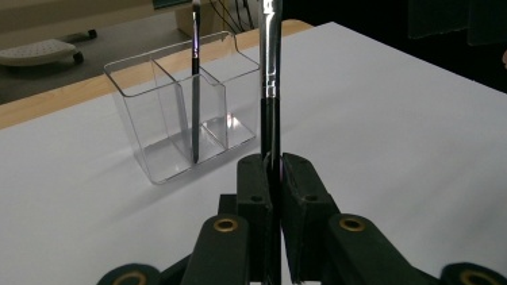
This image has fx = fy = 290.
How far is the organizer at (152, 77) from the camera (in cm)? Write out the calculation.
Actual size ≈ 11.4 cm
Edges: (173, 45), (213, 157)
Apparent size = sqrt((213 - 173)^2 + (157 - 45)^2) = 119 px
Depth = focal length * actual size / apparent size = 290 * 11.4 / 119 = 27.8 cm
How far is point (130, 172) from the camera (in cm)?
29.5
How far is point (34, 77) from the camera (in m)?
1.557
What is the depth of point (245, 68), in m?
0.288
